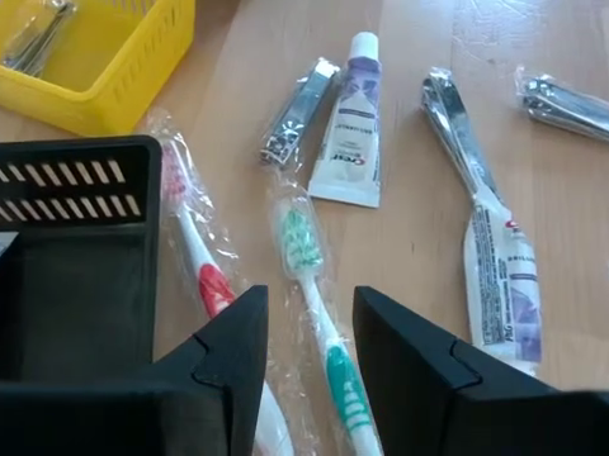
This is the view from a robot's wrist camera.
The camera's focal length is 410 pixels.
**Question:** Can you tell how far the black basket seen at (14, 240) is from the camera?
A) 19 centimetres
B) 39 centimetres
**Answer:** A) 19 centimetres

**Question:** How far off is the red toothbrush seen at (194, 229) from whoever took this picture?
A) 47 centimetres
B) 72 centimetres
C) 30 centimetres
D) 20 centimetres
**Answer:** D) 20 centimetres

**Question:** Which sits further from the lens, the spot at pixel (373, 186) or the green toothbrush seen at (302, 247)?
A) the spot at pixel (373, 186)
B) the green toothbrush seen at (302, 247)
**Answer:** A) the spot at pixel (373, 186)

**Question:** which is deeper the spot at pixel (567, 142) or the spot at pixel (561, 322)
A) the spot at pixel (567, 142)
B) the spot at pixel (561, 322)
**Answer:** A) the spot at pixel (567, 142)

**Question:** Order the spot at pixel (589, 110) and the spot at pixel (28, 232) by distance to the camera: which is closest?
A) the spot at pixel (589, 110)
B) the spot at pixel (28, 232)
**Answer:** B) the spot at pixel (28, 232)

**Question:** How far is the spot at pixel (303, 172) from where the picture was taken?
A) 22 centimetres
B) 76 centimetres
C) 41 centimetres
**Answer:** A) 22 centimetres

